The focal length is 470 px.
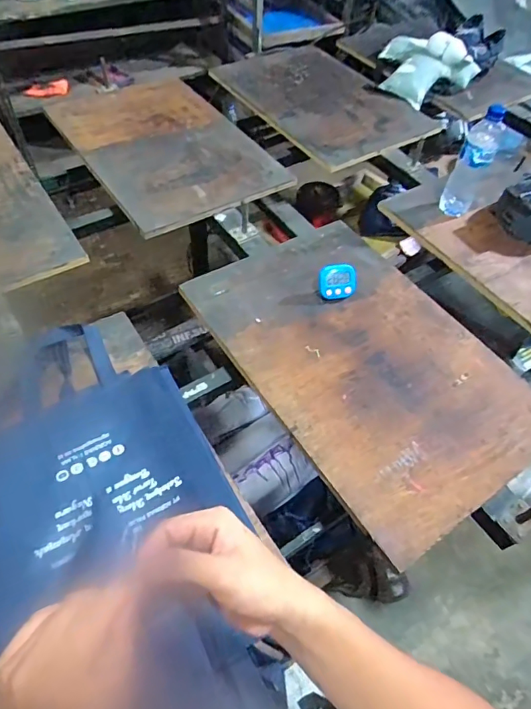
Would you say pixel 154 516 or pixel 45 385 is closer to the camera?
pixel 154 516

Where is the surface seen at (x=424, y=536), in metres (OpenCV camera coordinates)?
(0.219, 0.249, 0.643)

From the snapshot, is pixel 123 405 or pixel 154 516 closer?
pixel 154 516

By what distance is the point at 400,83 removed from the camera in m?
1.409

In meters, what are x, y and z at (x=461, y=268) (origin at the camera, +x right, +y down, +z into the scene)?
(0.446, -0.196, 1.064)

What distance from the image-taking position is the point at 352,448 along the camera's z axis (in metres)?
0.710

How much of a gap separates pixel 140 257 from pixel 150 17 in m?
1.156

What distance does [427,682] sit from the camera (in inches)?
14.08

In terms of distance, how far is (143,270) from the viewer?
2178mm

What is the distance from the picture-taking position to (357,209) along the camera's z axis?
2045 mm

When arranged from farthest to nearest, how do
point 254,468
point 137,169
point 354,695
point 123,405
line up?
point 254,468 > point 137,169 > point 123,405 > point 354,695

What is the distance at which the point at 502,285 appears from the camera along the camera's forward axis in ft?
3.160

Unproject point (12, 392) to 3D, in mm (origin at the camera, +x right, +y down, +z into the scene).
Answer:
(-399, 60, 738)

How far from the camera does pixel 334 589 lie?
4.511 feet

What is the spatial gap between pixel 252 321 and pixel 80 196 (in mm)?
800

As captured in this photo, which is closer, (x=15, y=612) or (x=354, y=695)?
(x=354, y=695)

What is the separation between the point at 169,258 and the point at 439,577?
1669 mm

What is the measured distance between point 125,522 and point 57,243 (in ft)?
2.013

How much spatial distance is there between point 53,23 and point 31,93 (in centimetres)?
32.4

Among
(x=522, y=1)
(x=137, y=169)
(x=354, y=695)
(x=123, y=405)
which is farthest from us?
(x=522, y=1)

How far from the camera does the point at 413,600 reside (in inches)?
55.77

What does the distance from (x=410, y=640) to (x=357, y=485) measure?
999mm

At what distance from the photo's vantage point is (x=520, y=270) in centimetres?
98.1
